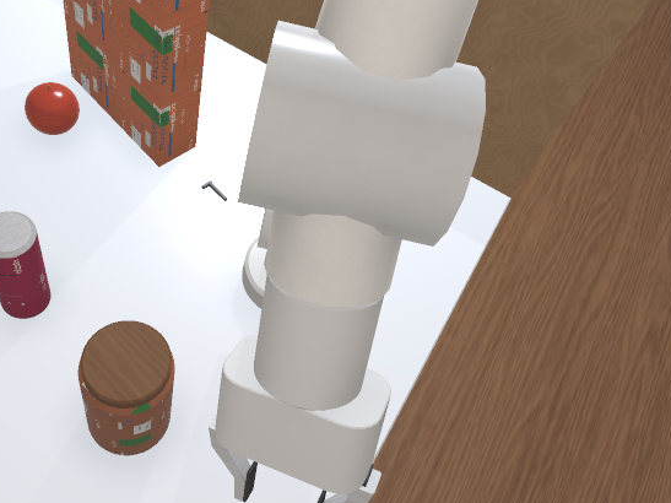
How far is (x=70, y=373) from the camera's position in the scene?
707mm

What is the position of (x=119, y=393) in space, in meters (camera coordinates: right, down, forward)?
(-0.179, 0.118, 0.565)

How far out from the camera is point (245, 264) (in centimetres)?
79.1

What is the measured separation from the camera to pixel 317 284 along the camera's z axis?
310 mm

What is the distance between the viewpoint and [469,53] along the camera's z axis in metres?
1.03

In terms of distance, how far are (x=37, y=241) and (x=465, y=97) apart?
50.2 cm

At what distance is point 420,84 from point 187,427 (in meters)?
0.53

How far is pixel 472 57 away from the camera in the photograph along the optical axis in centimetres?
102.7

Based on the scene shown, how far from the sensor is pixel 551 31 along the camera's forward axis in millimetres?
947

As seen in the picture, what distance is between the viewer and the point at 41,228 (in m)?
0.79

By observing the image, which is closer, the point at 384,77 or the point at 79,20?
the point at 384,77

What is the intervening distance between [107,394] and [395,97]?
1.315 feet

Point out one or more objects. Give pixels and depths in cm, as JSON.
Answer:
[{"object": "can", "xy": [15, 264], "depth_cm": 63.3}, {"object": "box", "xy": [139, 39], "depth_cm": 74.0}, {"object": "jar", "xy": [126, 387], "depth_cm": 56.9}]

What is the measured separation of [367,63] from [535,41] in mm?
769

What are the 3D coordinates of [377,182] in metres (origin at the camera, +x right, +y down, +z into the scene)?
(0.016, -0.027, 0.276)

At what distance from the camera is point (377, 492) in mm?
1412
